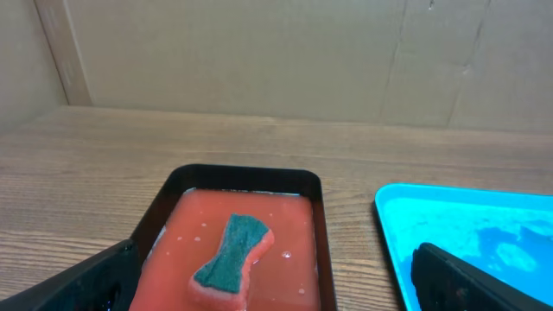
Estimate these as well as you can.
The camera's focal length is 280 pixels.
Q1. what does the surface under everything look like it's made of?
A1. wood, or something wood-look

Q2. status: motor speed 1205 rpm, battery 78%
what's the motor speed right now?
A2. 1205 rpm

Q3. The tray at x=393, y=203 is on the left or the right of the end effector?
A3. Right.

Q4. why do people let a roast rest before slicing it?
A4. resting helps the meat hold on to its juices when it's cut.

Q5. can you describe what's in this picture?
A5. a wooden surface against a pale panel holds a black-rimmed tray with a reddish inside and a small green and pink item in it, next to a bright blue tray, with dark gripper fingers at the bottom corners.

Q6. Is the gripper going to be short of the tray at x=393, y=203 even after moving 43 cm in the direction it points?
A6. No.

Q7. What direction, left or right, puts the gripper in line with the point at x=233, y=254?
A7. Left.

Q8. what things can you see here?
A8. two trays, a small soft-looking item, gripper fingers

